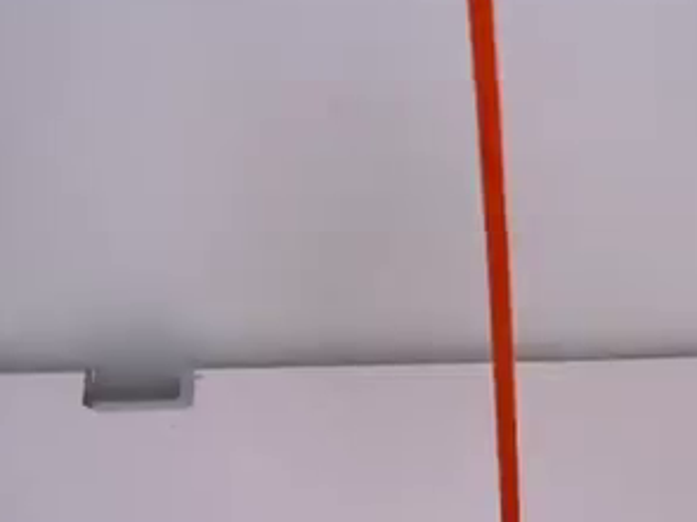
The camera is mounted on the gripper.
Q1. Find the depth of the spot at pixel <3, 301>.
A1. Somewhere near 61 cm.

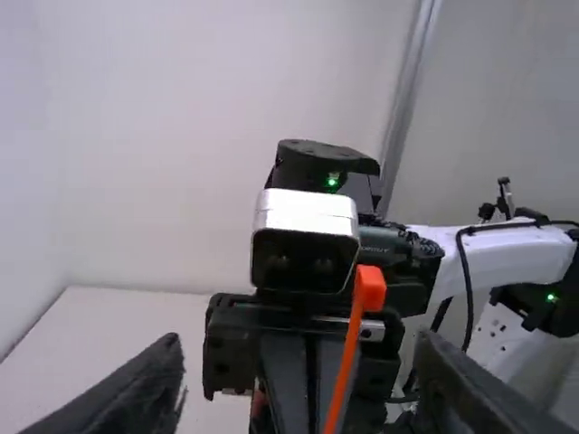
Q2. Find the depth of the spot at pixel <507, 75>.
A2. Somewhere near 83 cm.

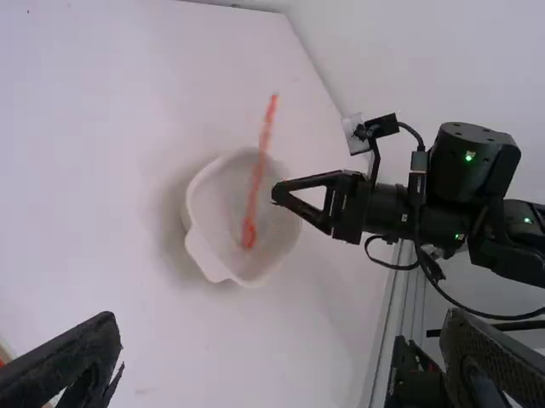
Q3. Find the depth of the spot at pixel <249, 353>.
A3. Somewhere near 38 cm.

